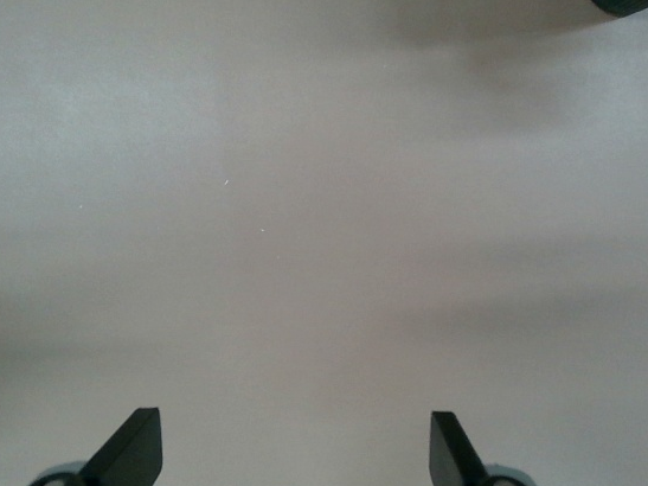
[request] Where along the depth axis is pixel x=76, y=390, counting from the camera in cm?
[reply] The camera is 58.6cm from pixel x=76, y=390.
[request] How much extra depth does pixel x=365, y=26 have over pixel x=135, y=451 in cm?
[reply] It's 37.4cm farther away.
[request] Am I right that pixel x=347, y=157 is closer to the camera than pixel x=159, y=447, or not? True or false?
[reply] false
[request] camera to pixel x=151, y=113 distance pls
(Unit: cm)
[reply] Depth: 52.2cm.
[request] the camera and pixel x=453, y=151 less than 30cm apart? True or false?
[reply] false
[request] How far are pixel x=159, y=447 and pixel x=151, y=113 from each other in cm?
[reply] About 45.0cm, straight-line.
